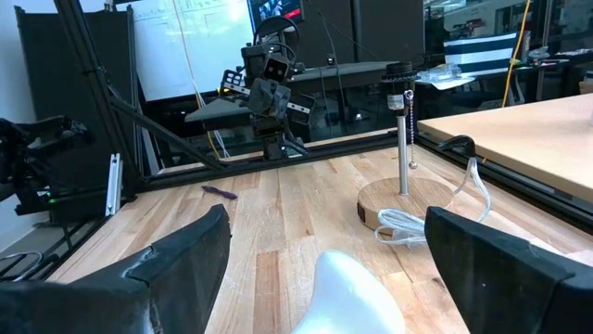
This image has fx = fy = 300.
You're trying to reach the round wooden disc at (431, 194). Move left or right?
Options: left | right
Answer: right
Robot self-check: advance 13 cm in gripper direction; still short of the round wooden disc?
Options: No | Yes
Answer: Yes
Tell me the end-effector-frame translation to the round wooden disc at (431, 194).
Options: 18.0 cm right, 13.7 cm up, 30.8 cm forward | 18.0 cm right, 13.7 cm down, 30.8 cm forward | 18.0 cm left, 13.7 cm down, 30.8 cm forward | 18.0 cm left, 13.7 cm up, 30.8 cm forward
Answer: 18.0 cm right, 13.7 cm down, 30.8 cm forward
